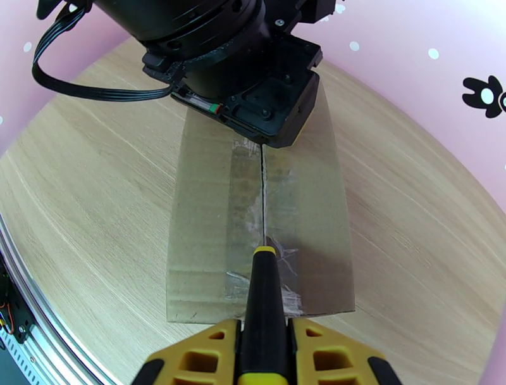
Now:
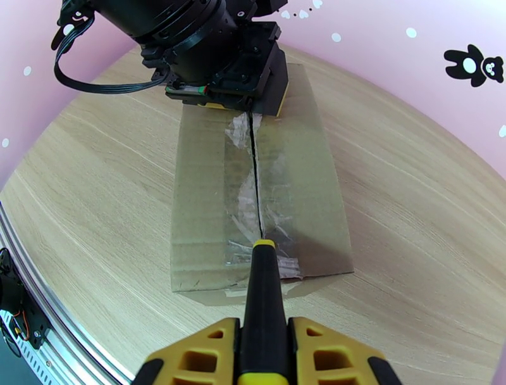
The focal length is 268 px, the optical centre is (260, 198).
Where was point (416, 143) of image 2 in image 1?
[422, 167]
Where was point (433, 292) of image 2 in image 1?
[421, 320]
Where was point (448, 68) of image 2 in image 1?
[464, 95]
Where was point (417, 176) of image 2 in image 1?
[420, 202]
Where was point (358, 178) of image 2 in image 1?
[362, 200]
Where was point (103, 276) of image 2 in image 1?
[91, 278]
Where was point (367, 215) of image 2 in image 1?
[366, 239]
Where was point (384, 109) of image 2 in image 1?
[395, 127]
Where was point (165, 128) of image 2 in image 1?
[166, 124]
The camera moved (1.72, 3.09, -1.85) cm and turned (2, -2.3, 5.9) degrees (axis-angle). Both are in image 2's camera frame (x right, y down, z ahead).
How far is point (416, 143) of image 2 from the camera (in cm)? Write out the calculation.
Match in image 1: (422, 167)
Lens distortion: too large to triangulate
Estimated depth ≈ 45.9 cm
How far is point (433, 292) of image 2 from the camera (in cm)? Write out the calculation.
Match in image 1: (421, 320)
Lens distortion: too large to triangulate
Estimated depth ≈ 33.2 cm
